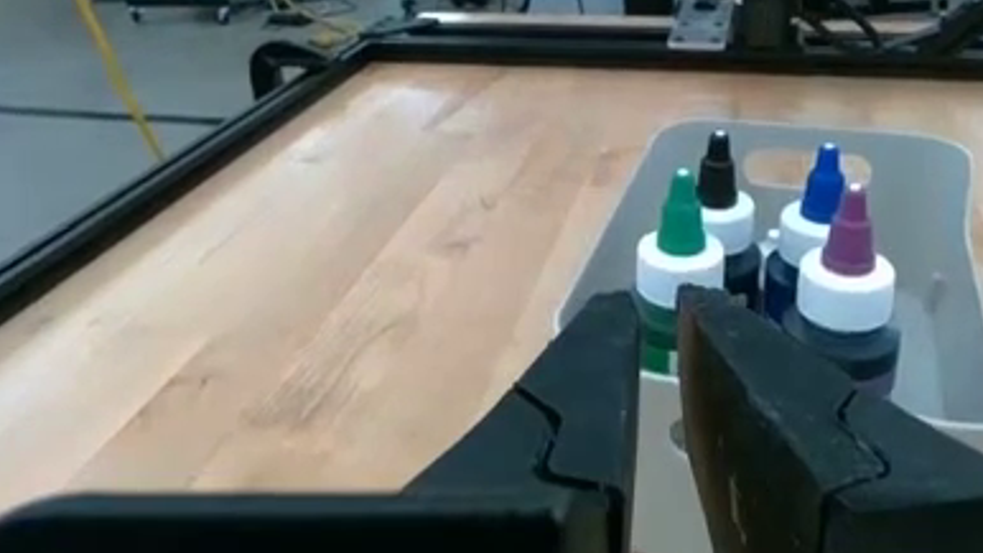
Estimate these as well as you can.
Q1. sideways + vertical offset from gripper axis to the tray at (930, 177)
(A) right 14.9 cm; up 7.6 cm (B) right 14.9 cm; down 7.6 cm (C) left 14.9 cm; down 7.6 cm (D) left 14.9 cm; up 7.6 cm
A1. (B) right 14.9 cm; down 7.6 cm

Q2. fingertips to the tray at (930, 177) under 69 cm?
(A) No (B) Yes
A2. (B) Yes

